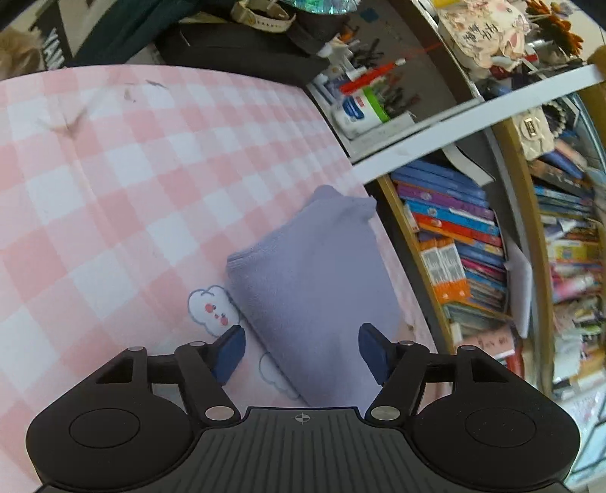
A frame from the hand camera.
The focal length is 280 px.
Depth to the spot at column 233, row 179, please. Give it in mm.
208 mm

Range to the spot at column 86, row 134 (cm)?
11.0 cm

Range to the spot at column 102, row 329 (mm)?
98 mm

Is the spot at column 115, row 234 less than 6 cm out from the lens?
No

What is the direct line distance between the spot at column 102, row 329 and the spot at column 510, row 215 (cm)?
78.2 cm

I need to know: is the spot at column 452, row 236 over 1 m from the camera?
No

